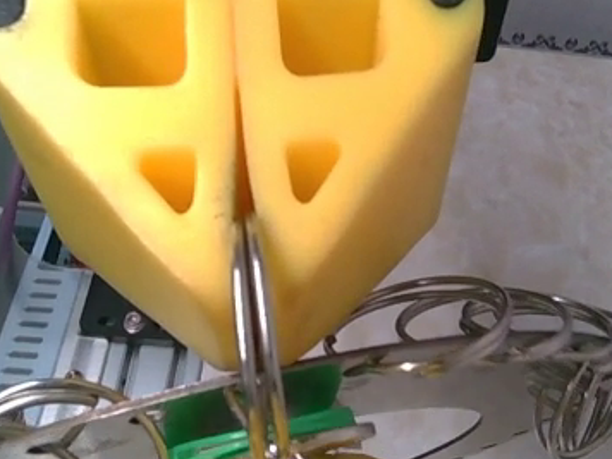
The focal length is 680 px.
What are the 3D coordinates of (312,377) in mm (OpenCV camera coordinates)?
(1, 21, 96)

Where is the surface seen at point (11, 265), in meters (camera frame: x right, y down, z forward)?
(-0.200, 0.025, 0.466)

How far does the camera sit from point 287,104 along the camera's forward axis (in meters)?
0.06

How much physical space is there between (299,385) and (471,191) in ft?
1.52

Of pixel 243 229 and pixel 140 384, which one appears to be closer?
pixel 243 229

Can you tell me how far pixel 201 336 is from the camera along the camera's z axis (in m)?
0.07

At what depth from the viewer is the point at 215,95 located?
6.3cm

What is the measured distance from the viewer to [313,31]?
70mm

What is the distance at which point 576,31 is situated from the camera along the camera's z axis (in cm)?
71.4

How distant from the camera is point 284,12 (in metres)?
0.07

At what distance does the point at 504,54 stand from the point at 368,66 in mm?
620

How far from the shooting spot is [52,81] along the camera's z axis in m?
0.06

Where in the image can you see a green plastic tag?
[250,437]

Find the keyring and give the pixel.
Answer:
(250, 313)

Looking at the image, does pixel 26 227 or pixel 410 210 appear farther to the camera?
pixel 26 227

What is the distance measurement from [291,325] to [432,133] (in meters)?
0.02

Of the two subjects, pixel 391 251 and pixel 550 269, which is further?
pixel 550 269

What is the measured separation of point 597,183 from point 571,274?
10.2 centimetres

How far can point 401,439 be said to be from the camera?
16.08 inches

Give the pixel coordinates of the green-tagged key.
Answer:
(212, 444)
